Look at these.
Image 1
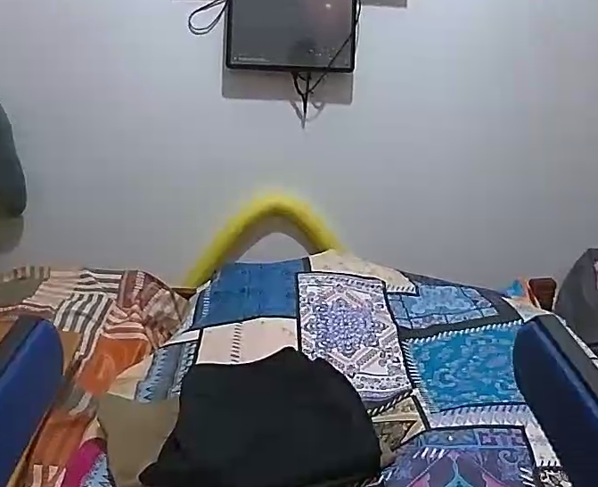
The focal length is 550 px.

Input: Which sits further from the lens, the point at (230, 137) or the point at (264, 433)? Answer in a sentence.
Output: Between the point at (264, 433) and the point at (230, 137), the greater distance from the camera belongs to the point at (230, 137).
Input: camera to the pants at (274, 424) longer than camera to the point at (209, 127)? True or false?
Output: false
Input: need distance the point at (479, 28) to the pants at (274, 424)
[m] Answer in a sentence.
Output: The point at (479, 28) and the pants at (274, 424) sit about 1.54m from each other.
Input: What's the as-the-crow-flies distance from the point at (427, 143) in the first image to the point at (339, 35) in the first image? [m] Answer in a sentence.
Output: The straight-line distance between the point at (427, 143) in the first image and the point at (339, 35) in the first image is 0.47m.
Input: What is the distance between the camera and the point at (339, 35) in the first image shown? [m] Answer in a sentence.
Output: Along the camera's viewing axis, the point at (339, 35) in the first image shown is 1.57m out.
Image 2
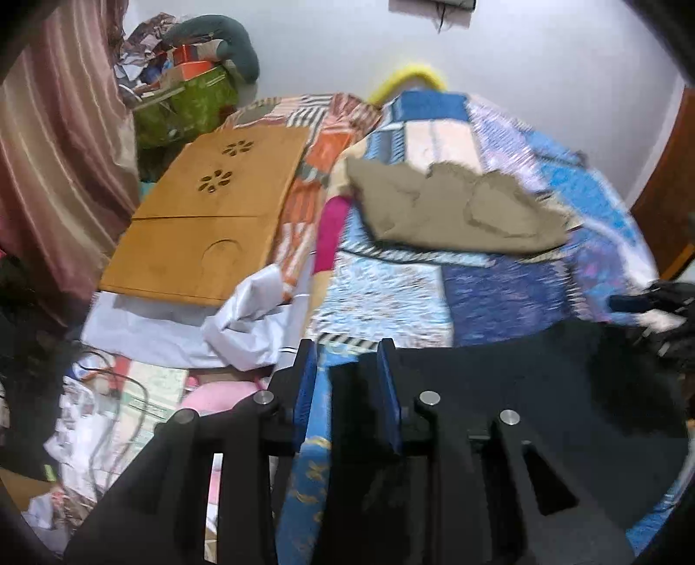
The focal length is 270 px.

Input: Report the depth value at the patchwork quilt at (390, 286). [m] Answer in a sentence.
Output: The distance between the camera and the patchwork quilt at (390, 286) comes out to 0.29m.
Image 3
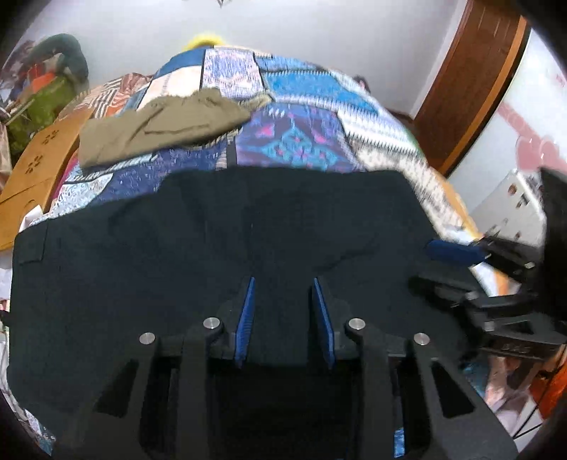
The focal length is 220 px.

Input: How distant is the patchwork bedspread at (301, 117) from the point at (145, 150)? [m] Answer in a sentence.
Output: The vector from the point at (145, 150) to the patchwork bedspread at (301, 117) has a length of 0.26m.
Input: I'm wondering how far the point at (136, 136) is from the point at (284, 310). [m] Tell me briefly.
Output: Straight-line distance, the point at (284, 310) to the point at (136, 136): 0.36m.
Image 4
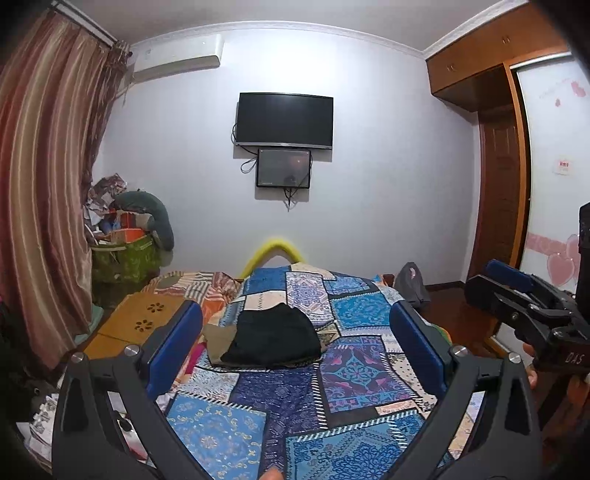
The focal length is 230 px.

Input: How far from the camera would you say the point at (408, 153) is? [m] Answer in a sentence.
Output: From where the picture was taken, the point at (408, 153) is about 1.73m away.
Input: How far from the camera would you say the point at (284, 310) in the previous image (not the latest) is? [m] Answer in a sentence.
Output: Seen from the camera, the point at (284, 310) in the previous image (not the latest) lies at a depth of 0.12m.
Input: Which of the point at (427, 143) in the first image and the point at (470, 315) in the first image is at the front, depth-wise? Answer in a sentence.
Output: Of the point at (427, 143) in the first image and the point at (470, 315) in the first image, the lower depth value goes to the point at (470, 315) in the first image.
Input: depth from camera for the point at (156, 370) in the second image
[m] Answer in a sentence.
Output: The z-distance from the camera to the point at (156, 370) in the second image is 0.33m.
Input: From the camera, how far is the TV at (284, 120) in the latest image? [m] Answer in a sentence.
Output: Seen from the camera, the TV at (284, 120) in the latest image lies at a depth of 1.52m.
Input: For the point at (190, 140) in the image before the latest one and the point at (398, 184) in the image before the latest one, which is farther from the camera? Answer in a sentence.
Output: Ranking the point at (190, 140) in the image before the latest one and the point at (398, 184) in the image before the latest one by depth, the farther comes out as the point at (190, 140) in the image before the latest one.
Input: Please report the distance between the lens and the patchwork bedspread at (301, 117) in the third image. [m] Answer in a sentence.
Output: From where the picture was taken, the patchwork bedspread at (301, 117) in the third image is about 0.33m away.
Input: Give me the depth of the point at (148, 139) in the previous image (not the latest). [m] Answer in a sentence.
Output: From where the picture was taken, the point at (148, 139) in the previous image (not the latest) is about 0.28m away.
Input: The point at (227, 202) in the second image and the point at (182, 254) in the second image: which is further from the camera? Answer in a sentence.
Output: Between the point at (227, 202) in the second image and the point at (182, 254) in the second image, the one lying at greater depth is the point at (227, 202) in the second image.
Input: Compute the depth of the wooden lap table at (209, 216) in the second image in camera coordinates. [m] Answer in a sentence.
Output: The depth at the wooden lap table at (209, 216) in the second image is 0.40m.
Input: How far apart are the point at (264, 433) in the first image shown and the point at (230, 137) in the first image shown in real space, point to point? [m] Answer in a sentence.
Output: The direct distance between the point at (264, 433) in the first image shown and the point at (230, 137) in the first image shown works out to 1.28m.
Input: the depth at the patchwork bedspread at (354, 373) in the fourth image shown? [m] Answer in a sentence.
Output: The camera sees the patchwork bedspread at (354, 373) in the fourth image shown at a depth of 0.45m.
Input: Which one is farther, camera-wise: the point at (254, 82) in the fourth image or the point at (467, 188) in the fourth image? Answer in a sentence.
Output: Between the point at (467, 188) in the fourth image and the point at (254, 82) in the fourth image, the one that lies farther from the camera is the point at (467, 188) in the fourth image.
